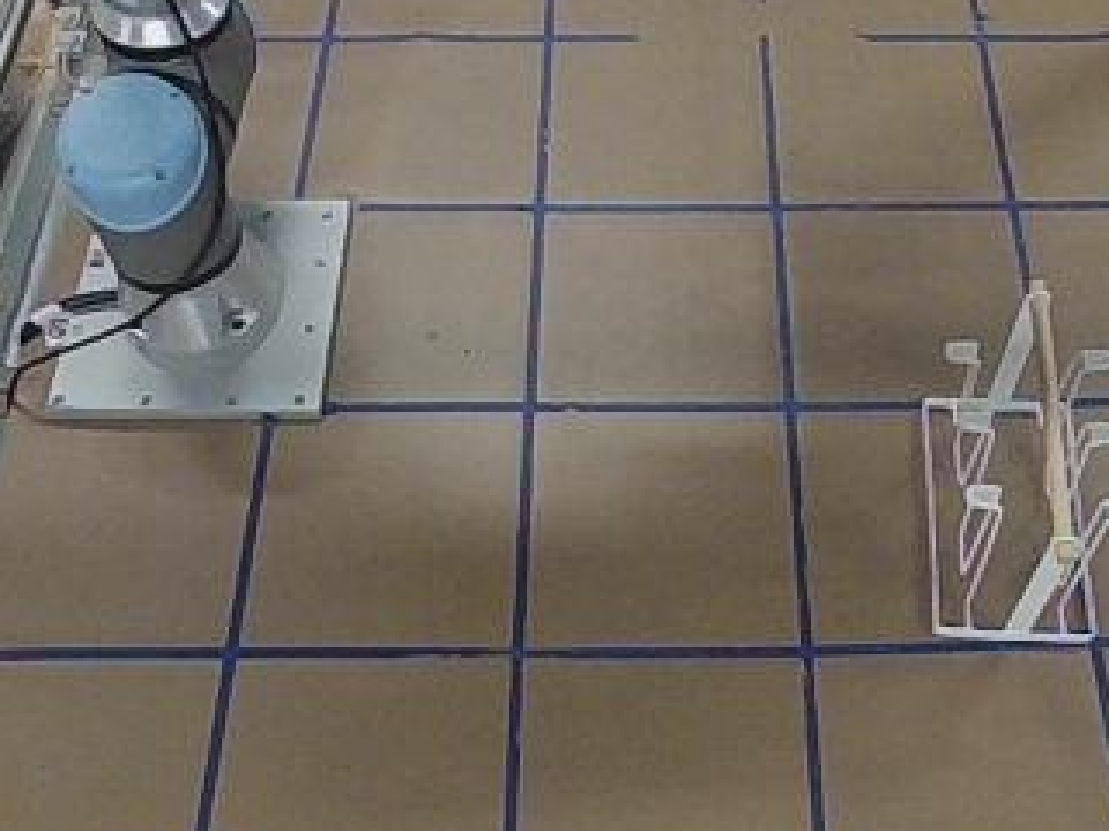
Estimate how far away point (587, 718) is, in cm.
103.5
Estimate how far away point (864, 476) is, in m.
1.144
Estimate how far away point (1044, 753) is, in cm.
101.4
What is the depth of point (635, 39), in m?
1.418
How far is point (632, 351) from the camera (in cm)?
121.3
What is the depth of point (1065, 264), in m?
1.258
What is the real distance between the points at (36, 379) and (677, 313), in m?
0.602
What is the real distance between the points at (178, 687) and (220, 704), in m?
0.040
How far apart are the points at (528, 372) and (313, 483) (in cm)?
22.1
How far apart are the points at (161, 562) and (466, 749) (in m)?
0.320
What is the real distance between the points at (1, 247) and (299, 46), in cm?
118.3
